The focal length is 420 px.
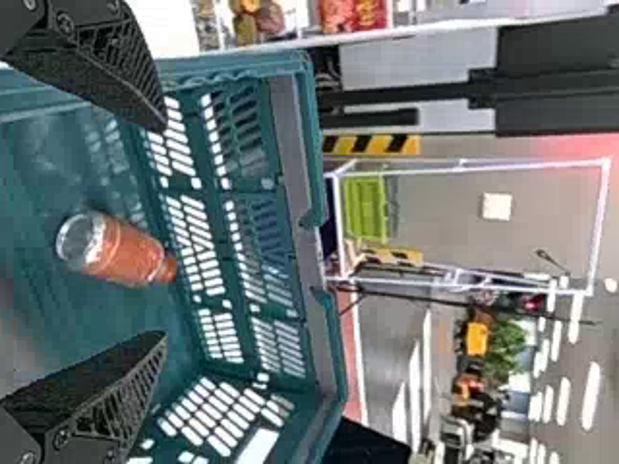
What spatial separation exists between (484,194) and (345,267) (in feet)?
2.54

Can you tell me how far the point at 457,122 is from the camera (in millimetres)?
1977

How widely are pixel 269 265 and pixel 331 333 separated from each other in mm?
113

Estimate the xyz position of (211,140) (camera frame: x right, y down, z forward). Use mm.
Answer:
(-107, -102, 469)

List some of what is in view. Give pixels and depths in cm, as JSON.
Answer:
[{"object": "basket", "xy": [308, 232], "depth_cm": 46.6}, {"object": "bottle", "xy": [118, 252], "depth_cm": 43.6}]

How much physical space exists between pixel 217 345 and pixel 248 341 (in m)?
0.06

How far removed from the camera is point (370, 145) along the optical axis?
2159 millimetres

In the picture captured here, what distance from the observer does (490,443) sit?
6960 mm

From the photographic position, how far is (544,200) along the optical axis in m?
1.89

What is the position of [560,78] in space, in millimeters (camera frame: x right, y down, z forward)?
(660, -406, 1061)

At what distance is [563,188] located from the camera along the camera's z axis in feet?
6.03

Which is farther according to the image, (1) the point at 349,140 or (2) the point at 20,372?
(1) the point at 349,140

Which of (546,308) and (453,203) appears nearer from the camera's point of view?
(453,203)

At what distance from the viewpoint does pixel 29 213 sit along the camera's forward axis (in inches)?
16.55

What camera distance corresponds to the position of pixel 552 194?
1.87m

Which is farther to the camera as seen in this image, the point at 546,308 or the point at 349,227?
the point at 546,308

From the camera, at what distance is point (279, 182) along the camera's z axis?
45.2cm

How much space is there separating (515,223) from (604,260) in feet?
1.42
